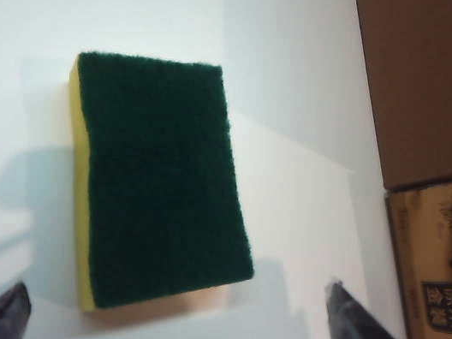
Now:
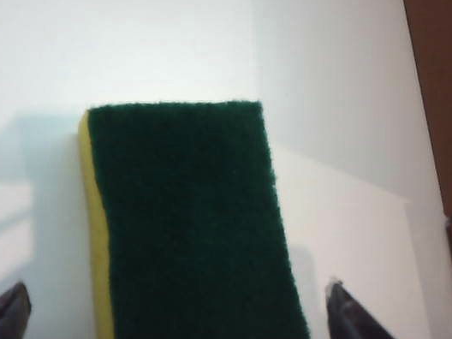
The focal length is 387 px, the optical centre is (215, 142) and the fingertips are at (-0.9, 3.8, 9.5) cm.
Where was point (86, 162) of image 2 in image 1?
[75, 97]
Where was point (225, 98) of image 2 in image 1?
[191, 60]
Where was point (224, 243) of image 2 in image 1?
[184, 171]
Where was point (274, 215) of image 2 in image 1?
[227, 155]
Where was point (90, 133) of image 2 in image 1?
[79, 71]
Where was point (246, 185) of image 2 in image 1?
[205, 129]
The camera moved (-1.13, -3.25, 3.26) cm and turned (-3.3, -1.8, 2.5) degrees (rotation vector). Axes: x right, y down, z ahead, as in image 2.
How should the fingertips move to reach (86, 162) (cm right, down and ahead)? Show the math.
Same point in image 1: (75, 97)
Lens distortion: small
With the camera's turn undone = (75, 97) rotated by (3.3, 1.8, -2.5) degrees = (85, 81)
Disparity in y = 81 - 162 = -81 px
Pixels from centre = 81 - 142 = -61 px
Depth = (focal length * move down - pixels from centre * move ahead) / disparity = (387 * (-3.25) - (-61) * 3.26) / (-81) = (-1257.75 - (-198.86)) / (-81) = -1058.89 / (-81) = 13.1 cm
Right of the camera = (x - centre x) * depth / focal length = (86 - 215) * 13.1 / 387 = -4.4 cm
Down from the camera = (y - centre y) * depth / focal length = (162 - 142) * 13.1 / 387 = 0.7 cm
From the fingertips = (right, down, depth) - fingertips = (-4.4, 0.7, 13.1) - (-0.9, 3.8, 9.5) = (-3.5, -3.1, 3.6) cm
Between the fingers? no
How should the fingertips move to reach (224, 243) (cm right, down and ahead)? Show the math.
Same point in image 1: (184, 171)
Lens distortion: small
With the camera's turn undone = (184, 171) rotated by (3.3, 1.8, -2.5) degrees = (197, 150)
Disparity in y = 150 - 243 = -93 px
Pixels from centre = 150 - 142 = 8 px
Depth = (focal length * move down - pixels from centre * move ahead) / disparity = (387 * (-3.25) - 8 * 3.26) / (-93) = (-1257.75 - 26.08) / (-93) = -1283.83 / (-93) = 13.8 cm
Right of the camera = (x - centre x) * depth / focal length = (224 - 215) * 13.8 / 387 = 0.3 cm
Down from the camera = (y - centre y) * depth / focal length = (243 - 142) * 13.8 / 387 = 3.6 cm
From the fingertips = (right, down, depth) - fingertips = (0.3, 3.6, 13.8) - (-0.9, 3.8, 9.5) = (1.2, -0.2, 4.3) cm
Between the fingers? no
